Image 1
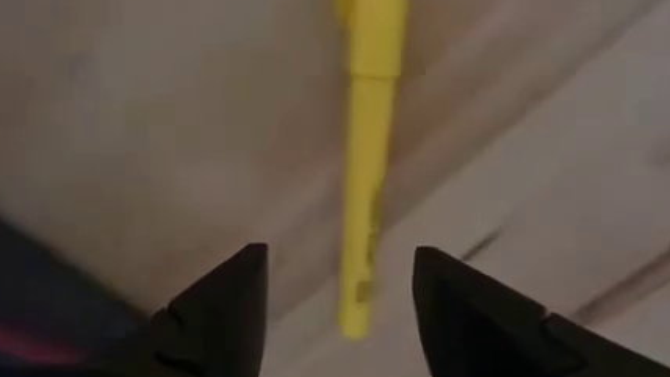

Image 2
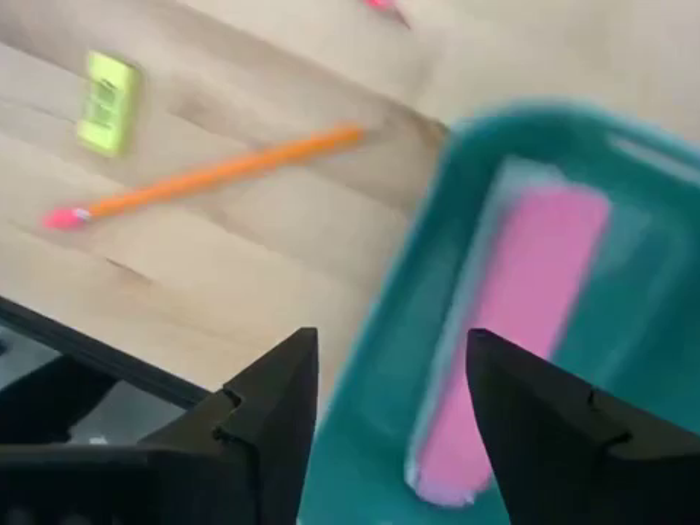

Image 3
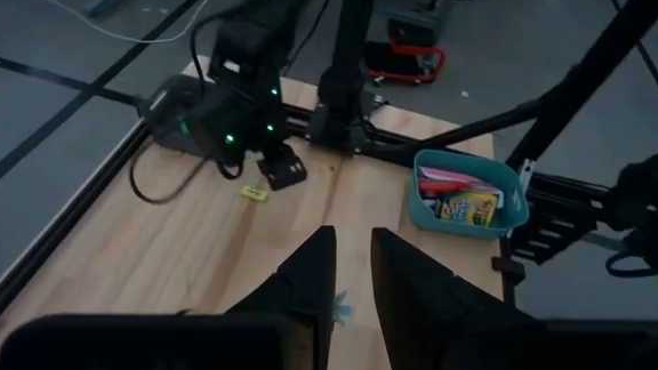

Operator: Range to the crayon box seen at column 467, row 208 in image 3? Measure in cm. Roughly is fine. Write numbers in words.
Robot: Sixty-seven centimetres
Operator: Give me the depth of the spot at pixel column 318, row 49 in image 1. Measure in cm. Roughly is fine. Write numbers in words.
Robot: Twelve centimetres
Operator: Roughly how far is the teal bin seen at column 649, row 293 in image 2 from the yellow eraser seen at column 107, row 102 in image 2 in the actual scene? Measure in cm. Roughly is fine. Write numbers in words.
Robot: Twenty-eight centimetres
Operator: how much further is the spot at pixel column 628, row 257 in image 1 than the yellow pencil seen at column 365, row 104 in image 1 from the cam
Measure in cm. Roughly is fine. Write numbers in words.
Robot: Three centimetres
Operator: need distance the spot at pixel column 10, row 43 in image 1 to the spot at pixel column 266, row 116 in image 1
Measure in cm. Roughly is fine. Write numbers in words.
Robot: Six centimetres
